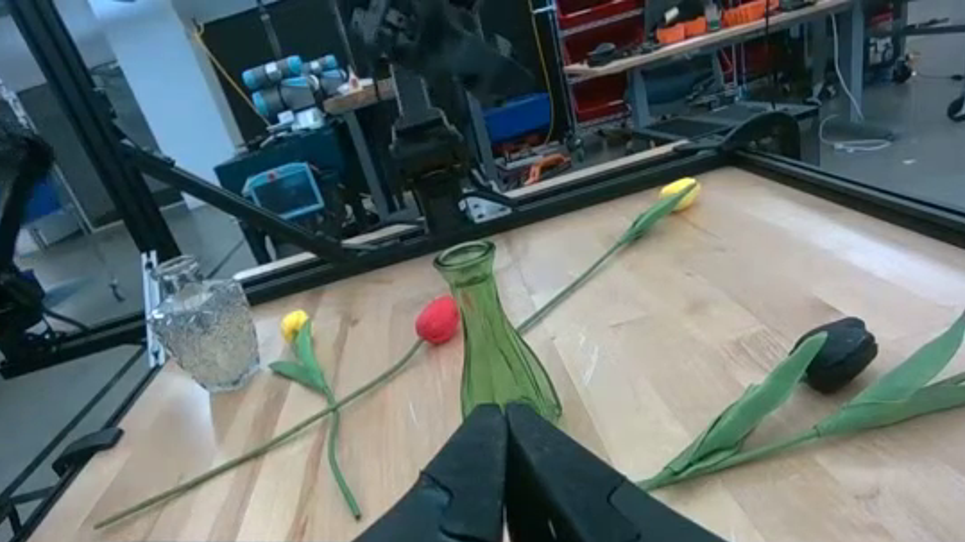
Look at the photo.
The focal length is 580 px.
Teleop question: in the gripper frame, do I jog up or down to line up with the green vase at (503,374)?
down

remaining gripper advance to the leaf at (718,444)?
16.6 centimeters

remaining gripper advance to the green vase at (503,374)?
21.5 centimeters

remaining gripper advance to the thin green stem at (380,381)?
34.2 centimeters

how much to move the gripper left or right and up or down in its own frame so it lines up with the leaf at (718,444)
12.9 centimeters right and 11.0 centimeters down

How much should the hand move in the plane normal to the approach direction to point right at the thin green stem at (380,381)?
7.3 centimeters left and 16.0 centimeters down

